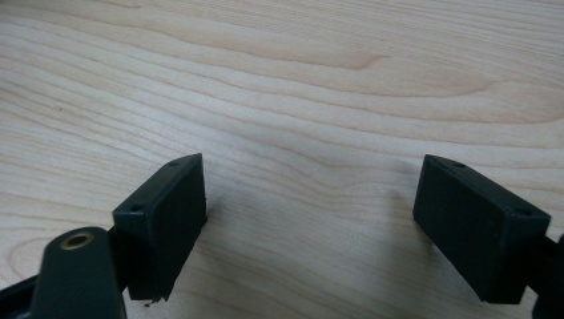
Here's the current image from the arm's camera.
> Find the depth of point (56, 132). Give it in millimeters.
Approximately 121 mm.
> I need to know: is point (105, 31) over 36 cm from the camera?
nope
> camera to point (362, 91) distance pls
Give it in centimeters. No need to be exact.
That's 13 cm.
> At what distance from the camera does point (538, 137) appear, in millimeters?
It's about 117 mm away.
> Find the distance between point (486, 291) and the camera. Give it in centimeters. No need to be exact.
6 cm.
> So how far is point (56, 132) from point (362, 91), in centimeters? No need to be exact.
The distance is about 13 cm.
